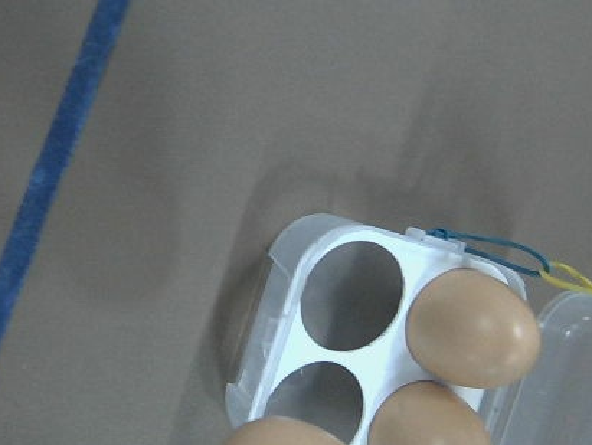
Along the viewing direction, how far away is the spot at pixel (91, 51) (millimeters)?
I'd estimate 225 mm.
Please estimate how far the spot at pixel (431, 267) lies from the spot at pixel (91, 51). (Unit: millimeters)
Around 148 mm, point to point.
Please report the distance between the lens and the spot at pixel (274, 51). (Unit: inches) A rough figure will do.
Estimated at 10 in.
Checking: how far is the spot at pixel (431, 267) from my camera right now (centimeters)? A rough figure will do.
Looks like 26 cm.
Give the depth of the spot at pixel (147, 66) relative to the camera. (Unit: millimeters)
Around 233 mm.
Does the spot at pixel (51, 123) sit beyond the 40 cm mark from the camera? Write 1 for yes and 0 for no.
0
